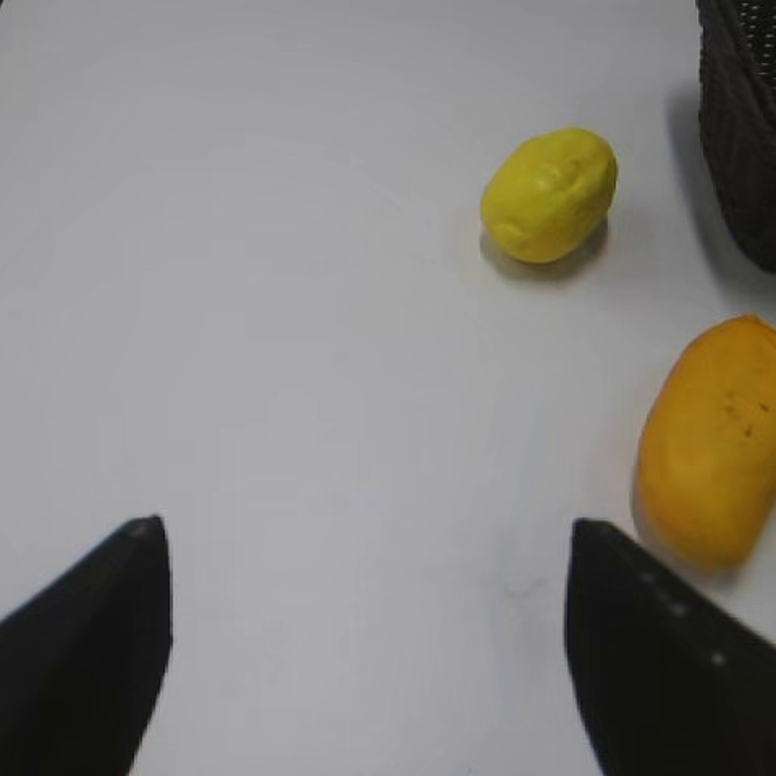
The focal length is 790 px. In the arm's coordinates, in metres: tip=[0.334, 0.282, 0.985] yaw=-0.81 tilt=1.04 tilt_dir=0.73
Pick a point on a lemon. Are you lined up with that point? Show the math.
Lemon: pixel (552, 194)
Going straight down, the gripper lands: below the picture
Error right in the picture ≈ 0.106 m
Error up in the picture ≈ 0.276 m
Picture right, in the arm's axes = (cos(yaw), sin(yaw)) = (cos(-0.81), sin(-0.81)) = (0.689, -0.724)
Picture up, in the arm's axes = (-sin(yaw), cos(yaw)) = (0.724, 0.689)
Move = error right × picture right + error up × picture up = 0.106 × (0.689, -0.724) + 0.276 × (0.724, 0.689) = (0.273, 0.113) m
Goal = tip + move = (0.334, 0.282) + (0.273, 0.113) = (0.607, 0.395) m
Length of the move = √(0.273² + 0.113²) = 0.295 m
Lined up (within 0.02 m)? 0.295 ≥ 0.02, so no
